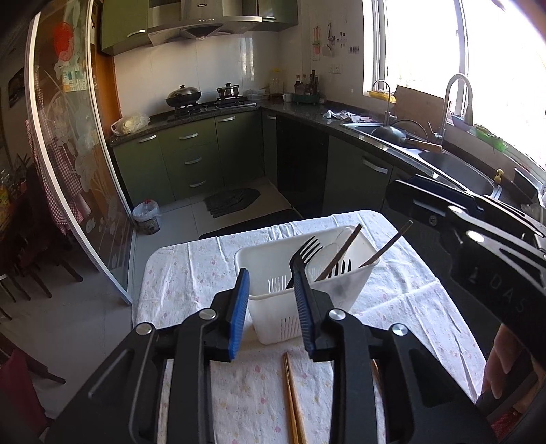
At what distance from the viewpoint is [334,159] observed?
0.990 m

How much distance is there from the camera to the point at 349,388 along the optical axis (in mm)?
42

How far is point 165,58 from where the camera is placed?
1.351 metres

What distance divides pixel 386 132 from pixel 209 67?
1.792 metres

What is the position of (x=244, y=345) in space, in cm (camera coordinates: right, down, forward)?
(-4.0, 18.2, 27.4)

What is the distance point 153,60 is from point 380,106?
6.684 ft

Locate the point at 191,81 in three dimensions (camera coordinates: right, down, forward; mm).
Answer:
(-785, -1412, 1621)

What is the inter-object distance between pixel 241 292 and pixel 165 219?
1.862 meters

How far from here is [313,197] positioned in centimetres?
132.4

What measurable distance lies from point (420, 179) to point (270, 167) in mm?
1784

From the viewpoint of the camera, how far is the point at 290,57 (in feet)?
5.391

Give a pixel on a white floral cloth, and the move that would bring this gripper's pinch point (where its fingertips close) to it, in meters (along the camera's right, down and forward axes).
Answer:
(191,273), offset (-0.156, 0.063, 0.254)

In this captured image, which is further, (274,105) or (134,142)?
(274,105)

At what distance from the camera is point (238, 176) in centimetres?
191.2

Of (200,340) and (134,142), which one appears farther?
(134,142)

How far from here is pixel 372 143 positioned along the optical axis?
73.1cm

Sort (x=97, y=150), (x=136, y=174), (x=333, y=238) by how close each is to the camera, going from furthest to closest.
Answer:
(x=136, y=174) > (x=97, y=150) > (x=333, y=238)

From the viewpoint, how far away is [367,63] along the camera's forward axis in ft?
3.489
